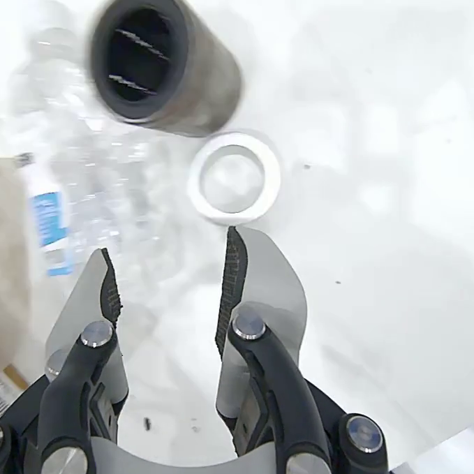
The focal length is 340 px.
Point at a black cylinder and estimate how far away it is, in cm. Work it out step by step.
Position in the image: (142, 44)
Edges: (111, 112), (207, 28)
Apparent size = sqrt((207 - 111)^2 + (112 - 28)^2) = 128 px
Real size: about 5.0 cm
Distance from the camera = focal length * real size / apparent size = 340 * 5.0 / 128 = 13.3 cm
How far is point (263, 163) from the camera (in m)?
0.183
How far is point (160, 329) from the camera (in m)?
0.236
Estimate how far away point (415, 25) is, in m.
0.150
